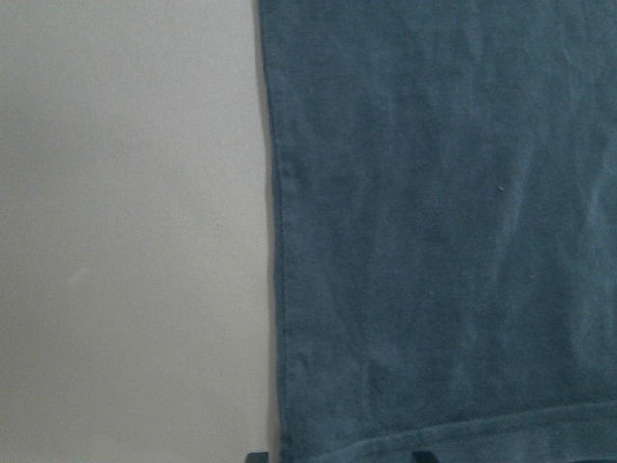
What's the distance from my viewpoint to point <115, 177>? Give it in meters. The camera is 0.163 meters from point <115, 177>.
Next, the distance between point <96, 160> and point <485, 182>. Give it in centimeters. That's roughly 15.4 centimeters.
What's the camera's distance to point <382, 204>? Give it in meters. The camera is 0.180 meters from point <382, 204>.
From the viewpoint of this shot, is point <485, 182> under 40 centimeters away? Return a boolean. True
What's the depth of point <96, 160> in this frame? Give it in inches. 6.4 inches.
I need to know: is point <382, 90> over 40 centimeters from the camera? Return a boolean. False
